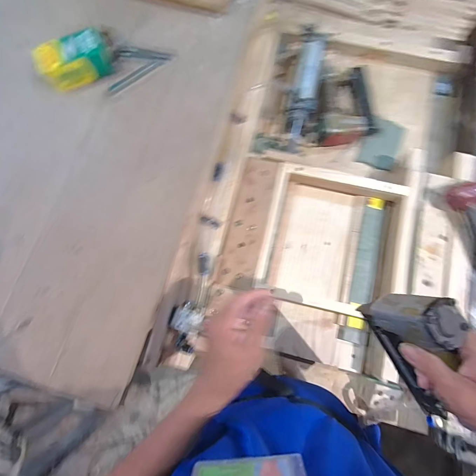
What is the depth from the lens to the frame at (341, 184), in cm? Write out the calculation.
Edge pixels: (263, 238), (413, 238)
True size parallel to the image plane ≈ 32.5 cm
Size in pixels = 413 - 263 = 150 px
Focal length ≈ 270 px
Distance = focal length × true size / size in pixels = 270 × 32.5 / 150 = 58.5 cm
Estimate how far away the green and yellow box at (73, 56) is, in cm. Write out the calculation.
Edge pixels: (35, 70), (113, 44)
True size parallel to the image plane ≈ 15.6 cm
Size in pixels = √((113 - 35)² + (70 - 44)²) = 82 px
Distance = focal length × true size / size in pixels = 270 × 15.6 / 82 = 51.4 cm
